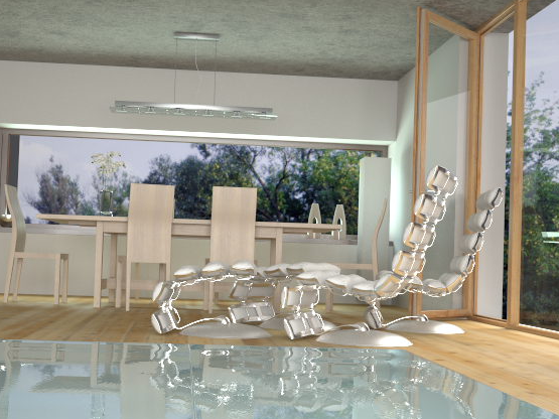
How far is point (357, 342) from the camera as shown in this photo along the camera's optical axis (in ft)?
15.7

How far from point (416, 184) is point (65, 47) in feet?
12.8

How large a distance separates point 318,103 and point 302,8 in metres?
2.64

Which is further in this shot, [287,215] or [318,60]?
[287,215]

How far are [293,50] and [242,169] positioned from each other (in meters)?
1.89

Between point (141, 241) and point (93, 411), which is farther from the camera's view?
point (141, 241)

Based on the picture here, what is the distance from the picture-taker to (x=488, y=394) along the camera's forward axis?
3.12 meters

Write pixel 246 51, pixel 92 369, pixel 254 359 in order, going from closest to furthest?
pixel 92 369
pixel 254 359
pixel 246 51

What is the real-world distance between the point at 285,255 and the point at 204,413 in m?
7.08

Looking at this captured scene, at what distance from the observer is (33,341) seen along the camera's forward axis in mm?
4362

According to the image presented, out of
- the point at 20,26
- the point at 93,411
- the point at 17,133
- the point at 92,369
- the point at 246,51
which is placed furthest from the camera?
the point at 17,133

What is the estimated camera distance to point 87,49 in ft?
28.9

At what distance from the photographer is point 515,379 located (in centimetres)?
358

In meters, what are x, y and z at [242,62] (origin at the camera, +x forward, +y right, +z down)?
(9.18, -0.38, -1.50)

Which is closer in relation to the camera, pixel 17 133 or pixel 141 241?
pixel 141 241

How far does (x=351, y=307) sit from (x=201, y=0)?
3425 millimetres

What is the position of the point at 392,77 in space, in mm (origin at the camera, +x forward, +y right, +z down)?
(9641, 1209, -1420)

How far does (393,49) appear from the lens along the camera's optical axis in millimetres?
8420

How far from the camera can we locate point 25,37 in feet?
27.5

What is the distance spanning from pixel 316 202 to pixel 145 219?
3.31 m

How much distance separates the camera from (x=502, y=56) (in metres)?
7.70

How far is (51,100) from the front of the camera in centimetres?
943

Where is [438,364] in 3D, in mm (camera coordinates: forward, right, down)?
(4029, 718, 698)
